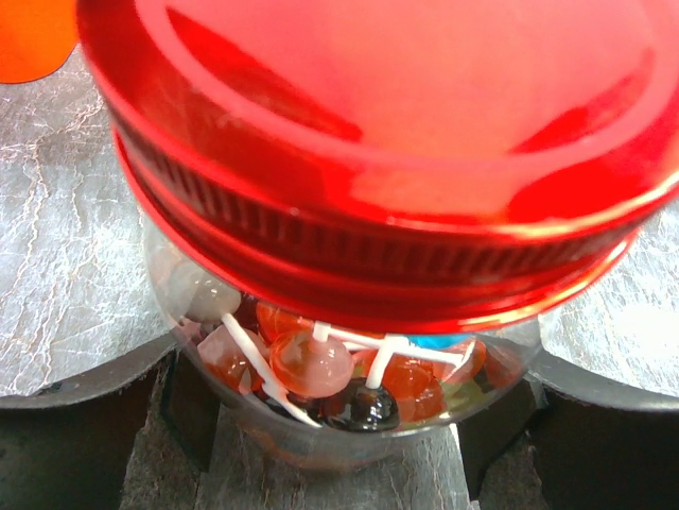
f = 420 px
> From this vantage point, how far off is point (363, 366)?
Roughly 77 mm.
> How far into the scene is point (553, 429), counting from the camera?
Its depth is about 68 mm.
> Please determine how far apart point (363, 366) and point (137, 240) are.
Straight line: 131 mm.
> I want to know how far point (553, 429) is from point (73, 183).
roughly 199 mm
